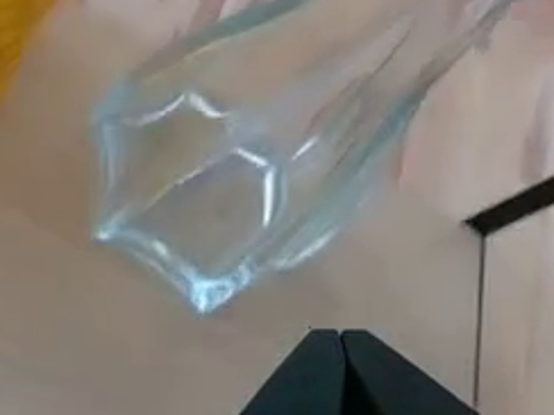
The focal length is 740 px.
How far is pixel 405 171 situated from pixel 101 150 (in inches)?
6.31

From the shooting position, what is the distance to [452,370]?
21.8 cm

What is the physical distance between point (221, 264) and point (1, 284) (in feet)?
0.180

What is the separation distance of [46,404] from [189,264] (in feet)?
0.163

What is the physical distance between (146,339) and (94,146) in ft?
0.165

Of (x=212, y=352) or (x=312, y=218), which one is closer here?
(x=212, y=352)

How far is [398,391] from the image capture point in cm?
8.2

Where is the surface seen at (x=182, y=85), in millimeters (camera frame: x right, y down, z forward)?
(-25, -33, 201)

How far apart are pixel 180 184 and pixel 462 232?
0.338 ft

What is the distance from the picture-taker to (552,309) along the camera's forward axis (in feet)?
1.071

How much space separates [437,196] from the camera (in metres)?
0.316

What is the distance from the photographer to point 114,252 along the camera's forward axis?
17.5cm

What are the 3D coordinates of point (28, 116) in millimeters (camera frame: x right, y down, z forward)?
(-60, -22, 178)

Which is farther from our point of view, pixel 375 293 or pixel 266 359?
pixel 375 293

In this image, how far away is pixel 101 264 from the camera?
0.172 metres

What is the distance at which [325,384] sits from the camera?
8.3 centimetres

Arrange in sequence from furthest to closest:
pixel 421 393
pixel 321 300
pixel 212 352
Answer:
pixel 321 300
pixel 212 352
pixel 421 393

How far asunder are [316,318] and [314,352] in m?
0.105

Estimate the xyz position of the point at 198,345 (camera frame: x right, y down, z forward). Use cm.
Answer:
(-1.9, 3.4, 17.7)

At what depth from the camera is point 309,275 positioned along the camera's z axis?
20.3cm

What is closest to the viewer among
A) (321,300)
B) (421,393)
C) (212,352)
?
(421,393)

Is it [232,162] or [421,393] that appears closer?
[421,393]

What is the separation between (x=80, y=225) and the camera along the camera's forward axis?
0.173 meters
